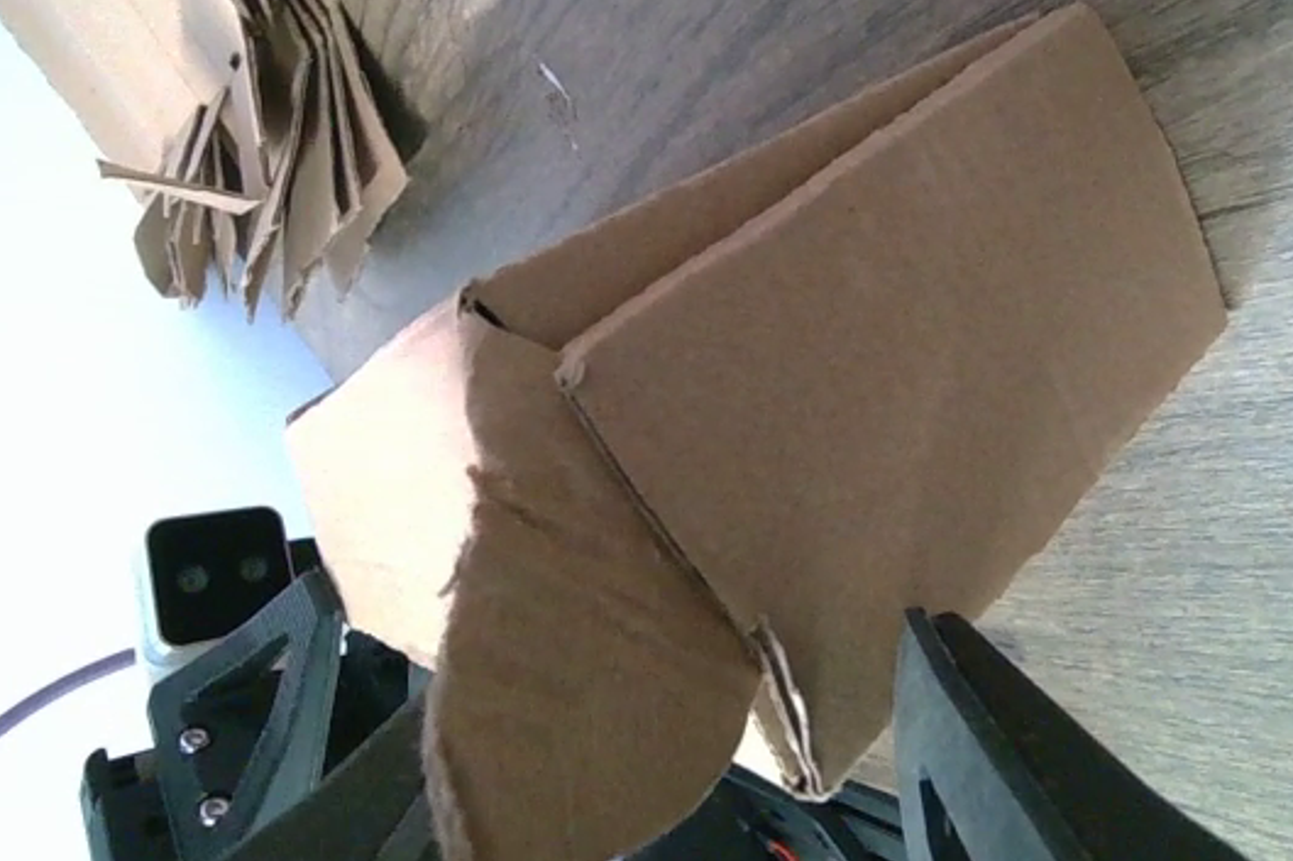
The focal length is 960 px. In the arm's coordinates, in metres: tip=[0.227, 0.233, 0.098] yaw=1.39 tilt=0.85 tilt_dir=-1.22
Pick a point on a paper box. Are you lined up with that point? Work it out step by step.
Paper box: at (653, 483)
Where the gripper would land, going straight down: (1034, 366)
Error right in the picture ≈ -0.011 m
Error up in the picture ≈ 0.020 m, after correcting for the viewing angle (in raw pixels, the point is below the landing spot)
Picture right, in the arm's axes = (cos(yaw), sin(yaw)) = (cos(1.39), sin(1.39)) = (0.180, 0.984)
Picture up, in the arm's axes = (-sin(yaw), cos(yaw)) = (-0.984, 0.180)
Move = error right * picture right + error up * picture up = -0.011 * (0.180, 0.984) + 0.020 * (-0.984, 0.180) = (-0.022, -0.007) m
Goal = tip + move = (0.227, 0.233) + (-0.022, -0.007) = (0.205, 0.226) m
Length of the move = sqrt((-0.022)^2 + (-0.007)^2) = 0.023 m
Lined up (within 0.02 m)? 0.023 >= 0.02, so no
